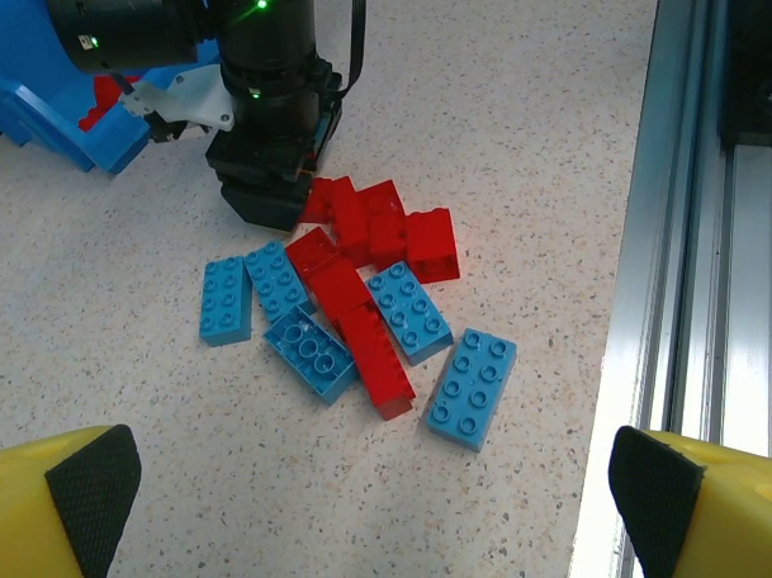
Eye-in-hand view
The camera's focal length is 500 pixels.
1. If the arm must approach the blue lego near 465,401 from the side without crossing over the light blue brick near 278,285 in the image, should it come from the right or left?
right
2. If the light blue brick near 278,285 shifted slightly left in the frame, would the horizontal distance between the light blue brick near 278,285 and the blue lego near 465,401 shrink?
no
